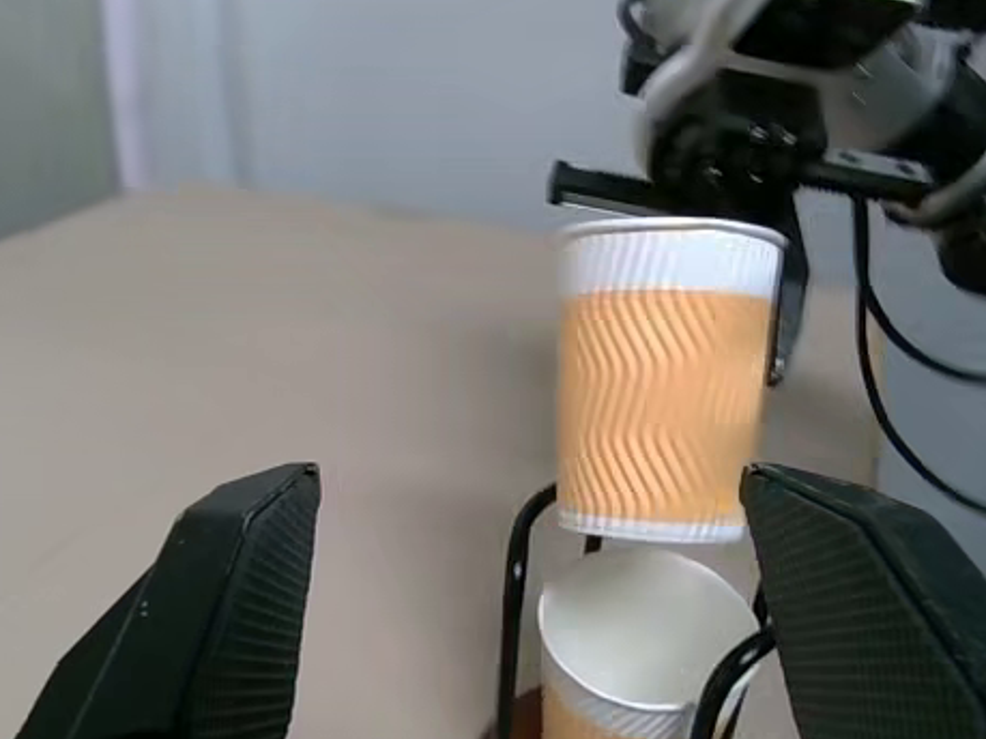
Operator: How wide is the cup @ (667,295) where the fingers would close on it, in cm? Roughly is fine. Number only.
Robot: 6
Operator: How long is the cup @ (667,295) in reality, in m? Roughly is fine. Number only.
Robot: 0.09
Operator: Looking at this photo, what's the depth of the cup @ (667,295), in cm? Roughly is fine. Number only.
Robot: 23
